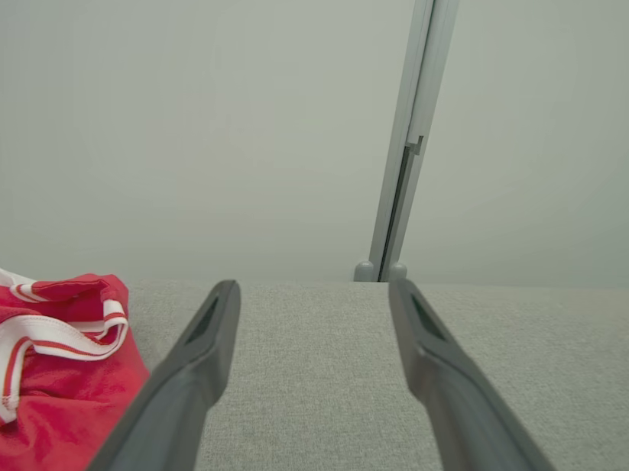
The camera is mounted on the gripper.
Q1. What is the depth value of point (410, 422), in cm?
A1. Close to 24.9 cm.

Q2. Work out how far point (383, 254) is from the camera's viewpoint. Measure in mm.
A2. About 805 mm.

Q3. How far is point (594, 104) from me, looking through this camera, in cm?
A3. Its depth is about 69.2 cm.

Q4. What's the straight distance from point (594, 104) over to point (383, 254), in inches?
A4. About 19.1 in apart.

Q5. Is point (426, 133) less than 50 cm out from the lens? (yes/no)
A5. no

